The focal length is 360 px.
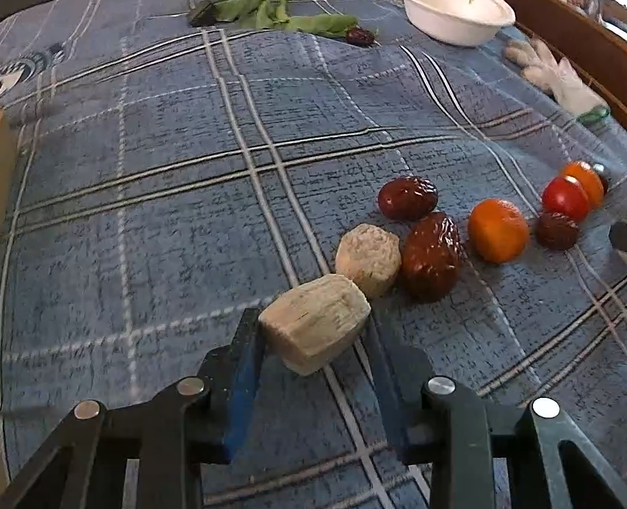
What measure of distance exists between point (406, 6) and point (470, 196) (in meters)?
0.28

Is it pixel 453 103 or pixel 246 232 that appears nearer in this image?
pixel 246 232

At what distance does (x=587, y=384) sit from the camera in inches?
4.96

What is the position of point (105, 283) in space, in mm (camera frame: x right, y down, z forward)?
(-90, 14, 136)

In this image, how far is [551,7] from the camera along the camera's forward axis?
0.51 meters

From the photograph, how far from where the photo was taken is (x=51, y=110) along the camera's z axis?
0.647 ft

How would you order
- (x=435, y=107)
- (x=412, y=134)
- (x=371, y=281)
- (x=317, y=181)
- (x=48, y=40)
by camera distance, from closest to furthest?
(x=371, y=281), (x=317, y=181), (x=412, y=134), (x=435, y=107), (x=48, y=40)

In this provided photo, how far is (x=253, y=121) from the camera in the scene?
0.20 metres

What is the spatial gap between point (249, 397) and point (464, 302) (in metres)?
0.11

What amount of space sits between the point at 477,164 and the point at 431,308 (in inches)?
4.46

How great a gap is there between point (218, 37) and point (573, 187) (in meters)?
0.29

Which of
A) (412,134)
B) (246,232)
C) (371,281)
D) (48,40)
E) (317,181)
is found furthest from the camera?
(48,40)

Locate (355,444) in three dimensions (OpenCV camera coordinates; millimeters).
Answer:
(15, 67, 112)

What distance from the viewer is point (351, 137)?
0.665 ft

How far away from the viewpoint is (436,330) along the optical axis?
141mm

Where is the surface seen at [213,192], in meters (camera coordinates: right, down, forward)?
(-0.050, -0.030, 0.170)

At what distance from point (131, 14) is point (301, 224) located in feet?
1.26

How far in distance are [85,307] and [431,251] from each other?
0.483 ft

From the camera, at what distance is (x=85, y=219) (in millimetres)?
152

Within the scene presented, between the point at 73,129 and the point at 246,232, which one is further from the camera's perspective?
the point at 73,129

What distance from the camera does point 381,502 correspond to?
0.10 m

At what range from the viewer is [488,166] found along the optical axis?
0.21m

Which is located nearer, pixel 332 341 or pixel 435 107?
pixel 332 341
